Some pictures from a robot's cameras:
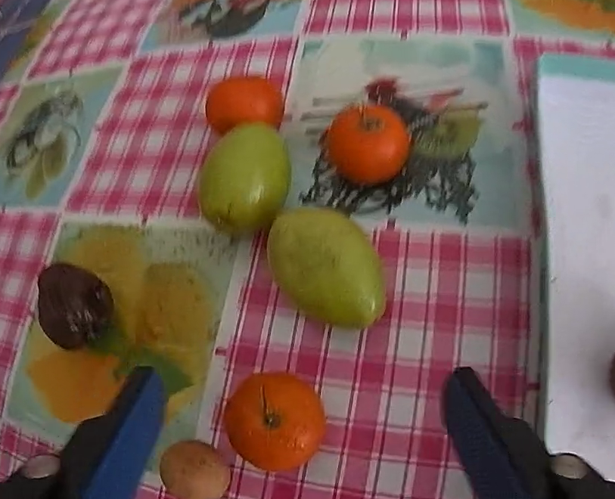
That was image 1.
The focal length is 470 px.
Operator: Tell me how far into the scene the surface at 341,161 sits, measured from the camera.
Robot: 19.6 cm
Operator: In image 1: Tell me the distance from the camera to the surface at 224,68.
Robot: 26.5 cm
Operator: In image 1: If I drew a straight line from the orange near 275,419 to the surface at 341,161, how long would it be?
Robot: 10.9 cm
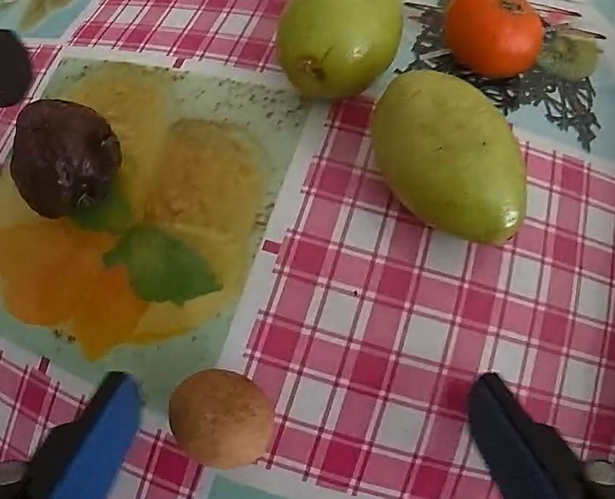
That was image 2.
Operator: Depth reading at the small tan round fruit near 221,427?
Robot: 10.4 cm
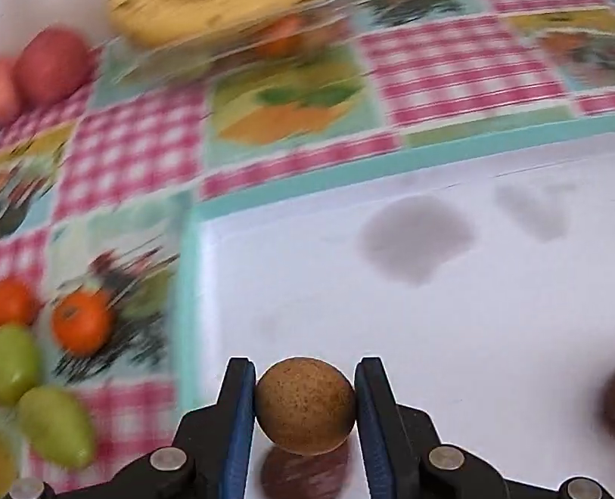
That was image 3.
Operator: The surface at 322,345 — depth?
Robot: 21.8 cm
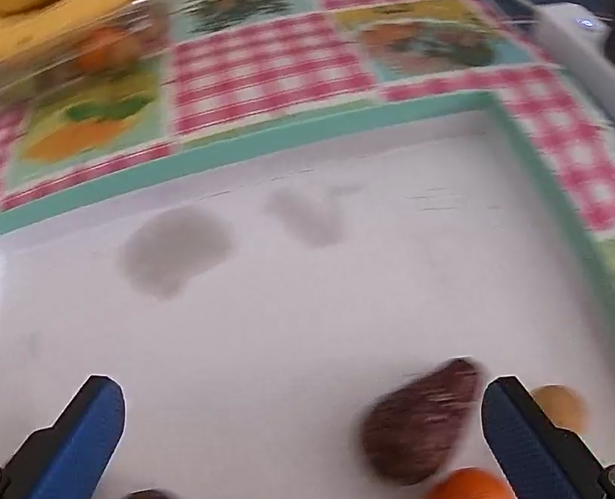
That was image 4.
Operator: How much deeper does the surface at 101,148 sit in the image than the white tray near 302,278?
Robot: 5.5 cm
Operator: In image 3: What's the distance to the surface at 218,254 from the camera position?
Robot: 25.5 cm
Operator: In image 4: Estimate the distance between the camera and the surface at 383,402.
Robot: 15.4 cm
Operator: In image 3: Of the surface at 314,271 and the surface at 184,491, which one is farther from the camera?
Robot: the surface at 314,271
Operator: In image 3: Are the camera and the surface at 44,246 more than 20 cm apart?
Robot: yes
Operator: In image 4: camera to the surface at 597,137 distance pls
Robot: 23.5 cm
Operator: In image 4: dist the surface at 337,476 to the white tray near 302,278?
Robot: 8.7 cm
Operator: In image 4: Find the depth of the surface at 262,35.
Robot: 31.8 cm
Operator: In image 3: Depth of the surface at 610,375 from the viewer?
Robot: 17.7 cm
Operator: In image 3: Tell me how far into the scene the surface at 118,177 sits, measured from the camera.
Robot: 30.6 cm
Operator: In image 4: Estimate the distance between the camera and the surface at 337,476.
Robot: 16.1 cm
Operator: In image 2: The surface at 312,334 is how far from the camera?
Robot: 13.0 cm
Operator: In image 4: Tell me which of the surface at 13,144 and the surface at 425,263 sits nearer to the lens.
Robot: the surface at 425,263
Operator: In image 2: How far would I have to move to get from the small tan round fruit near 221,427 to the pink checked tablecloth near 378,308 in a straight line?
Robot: 5.6 cm
